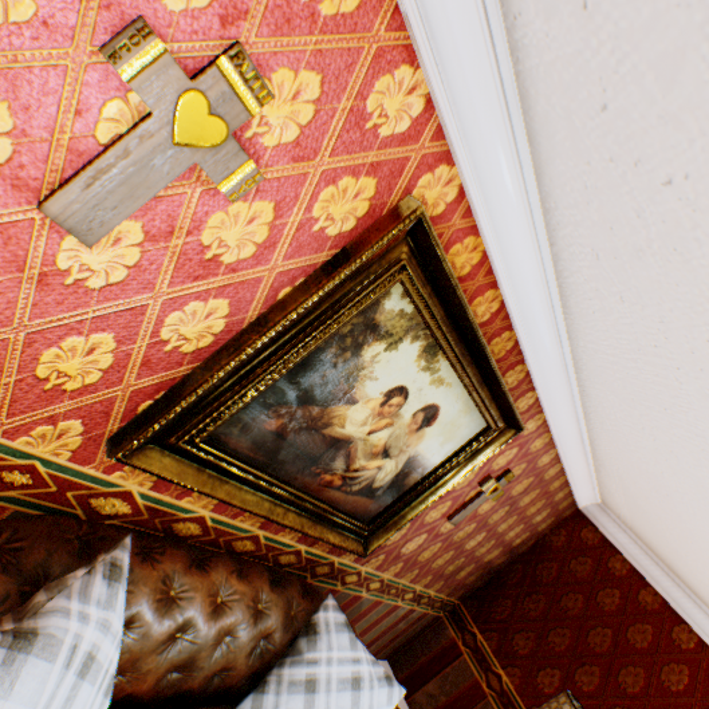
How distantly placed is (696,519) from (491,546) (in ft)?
6.96

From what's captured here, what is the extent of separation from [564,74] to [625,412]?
191cm

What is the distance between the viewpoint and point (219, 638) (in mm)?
2087

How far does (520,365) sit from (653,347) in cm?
90

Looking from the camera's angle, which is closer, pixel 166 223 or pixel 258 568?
pixel 166 223

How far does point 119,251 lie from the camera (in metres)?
1.21

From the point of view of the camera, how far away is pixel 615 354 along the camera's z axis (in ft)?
6.48

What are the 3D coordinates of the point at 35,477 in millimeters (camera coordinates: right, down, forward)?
(-1110, 426, 1548)

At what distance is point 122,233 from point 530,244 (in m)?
1.53

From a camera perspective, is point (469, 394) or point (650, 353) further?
point (469, 394)

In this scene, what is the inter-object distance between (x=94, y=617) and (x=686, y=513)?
10.4 ft

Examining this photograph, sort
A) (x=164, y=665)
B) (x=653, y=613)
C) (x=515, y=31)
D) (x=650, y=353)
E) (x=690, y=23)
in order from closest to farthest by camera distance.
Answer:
(x=690, y=23) < (x=515, y=31) < (x=650, y=353) < (x=164, y=665) < (x=653, y=613)

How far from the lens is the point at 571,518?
16.2ft

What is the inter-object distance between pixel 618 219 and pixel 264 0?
1.17 m

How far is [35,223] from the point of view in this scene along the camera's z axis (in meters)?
1.09

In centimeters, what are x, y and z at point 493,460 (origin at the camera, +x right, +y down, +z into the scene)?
(103, 77, 317)

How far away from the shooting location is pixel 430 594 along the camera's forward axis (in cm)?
441

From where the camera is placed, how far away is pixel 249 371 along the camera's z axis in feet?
5.32

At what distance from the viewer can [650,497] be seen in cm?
308

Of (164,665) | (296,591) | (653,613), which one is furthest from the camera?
(653,613)

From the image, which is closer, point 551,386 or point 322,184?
point 322,184

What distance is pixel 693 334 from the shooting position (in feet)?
4.58

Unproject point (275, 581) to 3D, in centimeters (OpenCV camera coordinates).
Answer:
(-45, 129, 253)
